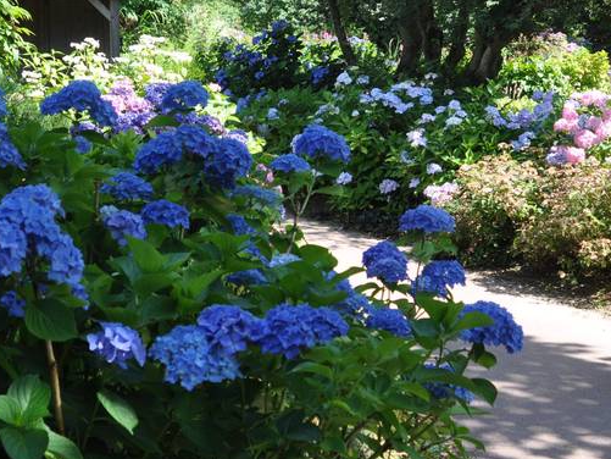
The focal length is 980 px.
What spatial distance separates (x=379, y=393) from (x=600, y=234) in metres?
5.13

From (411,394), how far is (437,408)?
0.17m

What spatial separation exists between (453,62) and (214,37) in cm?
1071

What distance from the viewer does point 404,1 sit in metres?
11.0

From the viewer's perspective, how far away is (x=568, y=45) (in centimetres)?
1548

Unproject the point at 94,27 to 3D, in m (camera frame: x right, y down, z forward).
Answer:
(-4.53, -4.33, 20.69)

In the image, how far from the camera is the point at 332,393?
1852 mm

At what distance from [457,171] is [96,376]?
6.69 m

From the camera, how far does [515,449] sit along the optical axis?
4234 millimetres

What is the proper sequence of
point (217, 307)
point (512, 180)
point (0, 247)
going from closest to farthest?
point (0, 247), point (217, 307), point (512, 180)

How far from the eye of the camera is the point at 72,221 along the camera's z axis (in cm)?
217

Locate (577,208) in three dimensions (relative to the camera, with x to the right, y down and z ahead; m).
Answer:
(1.86, -0.15, 6.81)

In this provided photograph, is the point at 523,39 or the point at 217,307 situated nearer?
the point at 217,307

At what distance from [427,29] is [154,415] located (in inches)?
451

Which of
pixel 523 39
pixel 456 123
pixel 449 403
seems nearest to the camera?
pixel 449 403

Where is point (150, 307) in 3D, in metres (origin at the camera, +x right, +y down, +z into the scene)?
(-0.28, 0.14, 1.77)

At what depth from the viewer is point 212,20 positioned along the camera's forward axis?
83.7 ft

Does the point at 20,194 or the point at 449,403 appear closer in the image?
the point at 20,194

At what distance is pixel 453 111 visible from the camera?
9.61m

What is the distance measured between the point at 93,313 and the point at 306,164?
1223 mm

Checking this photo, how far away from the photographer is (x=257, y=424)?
6.04ft

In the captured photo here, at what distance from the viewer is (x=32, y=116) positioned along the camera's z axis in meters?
5.18

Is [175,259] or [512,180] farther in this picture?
[512,180]
